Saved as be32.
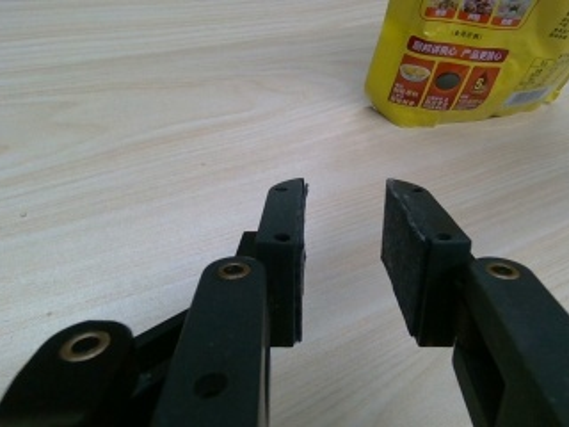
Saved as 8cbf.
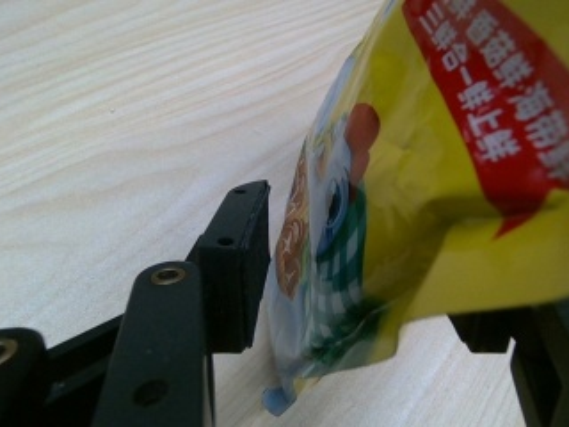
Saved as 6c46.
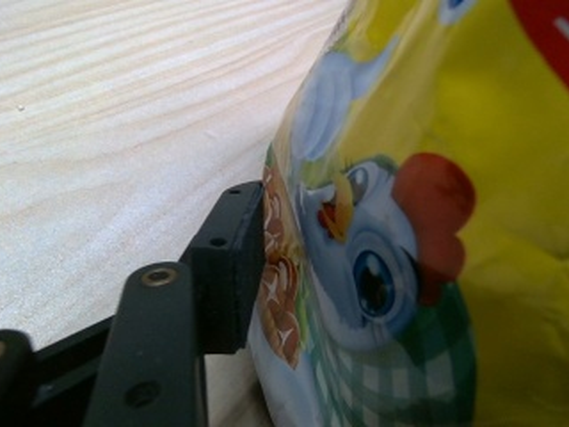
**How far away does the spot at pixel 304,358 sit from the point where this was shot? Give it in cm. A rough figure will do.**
9 cm

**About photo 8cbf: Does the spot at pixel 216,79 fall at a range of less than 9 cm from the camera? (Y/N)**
N

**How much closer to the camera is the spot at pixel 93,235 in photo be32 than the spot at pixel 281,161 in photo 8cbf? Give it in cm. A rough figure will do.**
3 cm

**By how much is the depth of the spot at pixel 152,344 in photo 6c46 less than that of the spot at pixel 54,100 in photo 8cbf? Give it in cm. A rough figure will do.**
12 cm

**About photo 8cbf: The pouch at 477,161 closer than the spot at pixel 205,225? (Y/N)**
Y

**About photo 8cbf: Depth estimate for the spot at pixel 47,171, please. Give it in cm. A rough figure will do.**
16 cm

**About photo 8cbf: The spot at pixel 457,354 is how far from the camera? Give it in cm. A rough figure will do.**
15 cm

